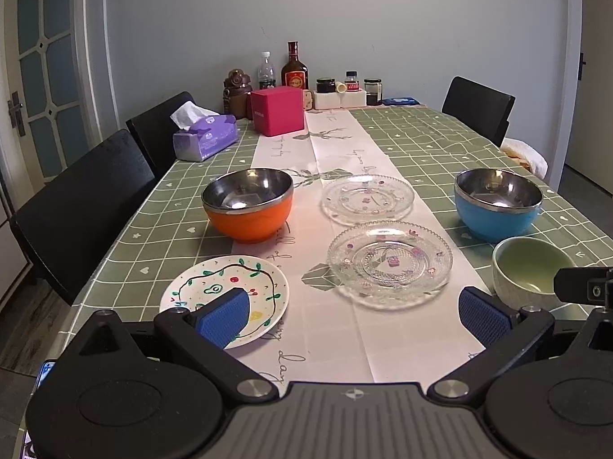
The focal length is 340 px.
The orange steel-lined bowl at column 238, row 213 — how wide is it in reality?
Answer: About 0.113 m
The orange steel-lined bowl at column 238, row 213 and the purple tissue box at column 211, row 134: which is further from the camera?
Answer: The purple tissue box
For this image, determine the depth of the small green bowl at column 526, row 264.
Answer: About 0.350 m
